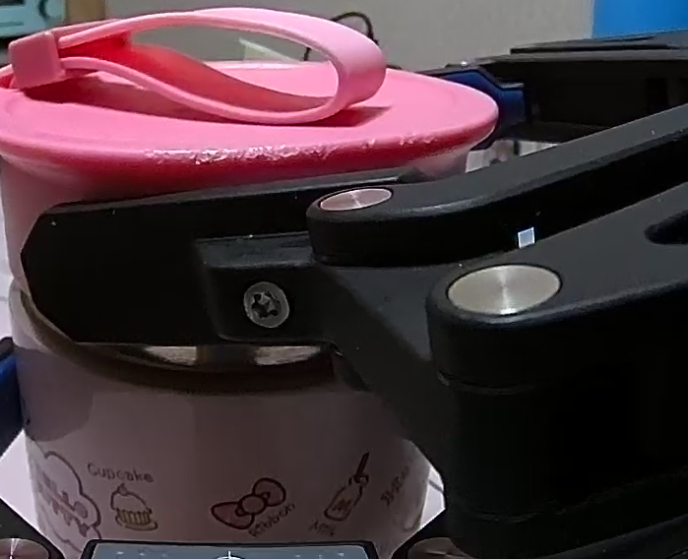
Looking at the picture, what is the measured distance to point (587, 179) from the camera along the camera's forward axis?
0.244ft

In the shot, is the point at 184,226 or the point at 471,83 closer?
the point at 184,226

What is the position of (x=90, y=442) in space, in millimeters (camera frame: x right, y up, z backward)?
(-36, -25, -102)

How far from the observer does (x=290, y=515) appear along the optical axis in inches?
4.17

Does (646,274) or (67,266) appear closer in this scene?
(646,274)

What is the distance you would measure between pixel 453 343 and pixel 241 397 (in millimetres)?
48

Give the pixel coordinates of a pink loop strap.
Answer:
(217, 58)

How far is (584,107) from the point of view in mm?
144

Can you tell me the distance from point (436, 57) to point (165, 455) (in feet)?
3.10

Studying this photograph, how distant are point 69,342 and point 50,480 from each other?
0.03m

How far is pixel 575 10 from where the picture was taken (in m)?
0.88

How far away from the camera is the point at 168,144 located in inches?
3.63

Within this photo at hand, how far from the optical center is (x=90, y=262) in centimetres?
9.4

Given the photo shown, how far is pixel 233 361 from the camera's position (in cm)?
9.6

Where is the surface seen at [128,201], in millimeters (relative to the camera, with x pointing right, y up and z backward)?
(-27, 10, -91)

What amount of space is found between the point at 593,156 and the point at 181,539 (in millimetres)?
78

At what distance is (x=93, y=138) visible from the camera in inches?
3.67

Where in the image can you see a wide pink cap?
[236,127]

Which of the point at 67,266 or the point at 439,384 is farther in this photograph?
the point at 67,266
